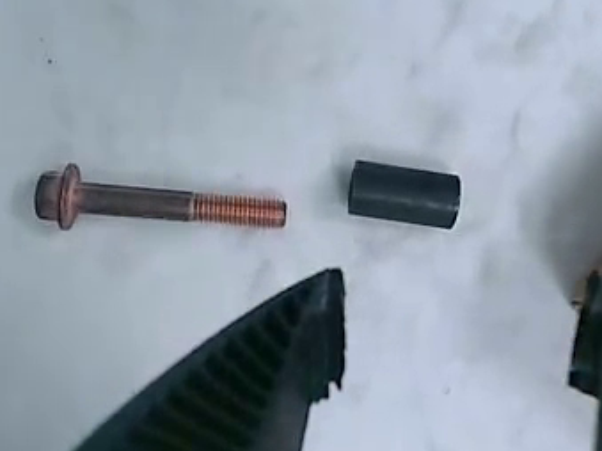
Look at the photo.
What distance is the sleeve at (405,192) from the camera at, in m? 0.249 m.
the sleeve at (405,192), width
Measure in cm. Approximately 1.8 cm.
